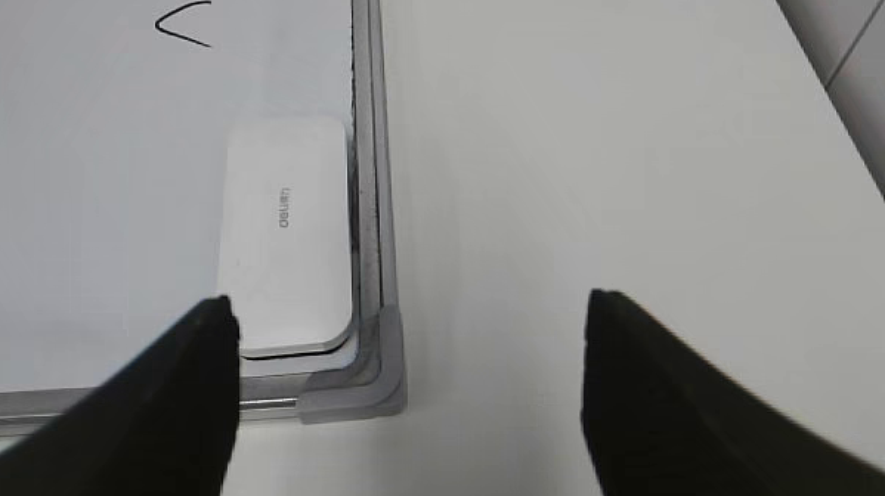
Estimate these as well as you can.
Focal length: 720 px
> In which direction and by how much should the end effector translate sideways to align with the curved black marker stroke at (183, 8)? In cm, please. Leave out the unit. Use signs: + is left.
14.1
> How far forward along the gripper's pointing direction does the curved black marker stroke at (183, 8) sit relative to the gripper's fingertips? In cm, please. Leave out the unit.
39.2
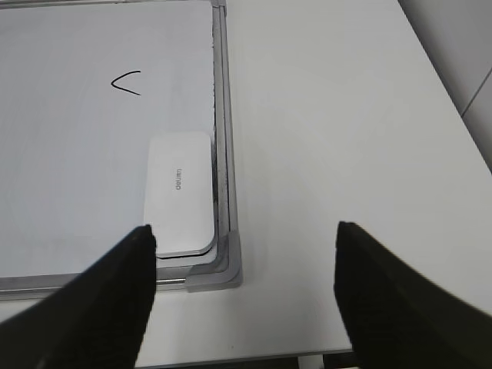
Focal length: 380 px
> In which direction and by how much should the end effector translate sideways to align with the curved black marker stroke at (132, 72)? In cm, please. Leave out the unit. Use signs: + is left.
13.4
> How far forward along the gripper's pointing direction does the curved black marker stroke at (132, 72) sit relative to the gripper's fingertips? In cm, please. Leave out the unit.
39.5
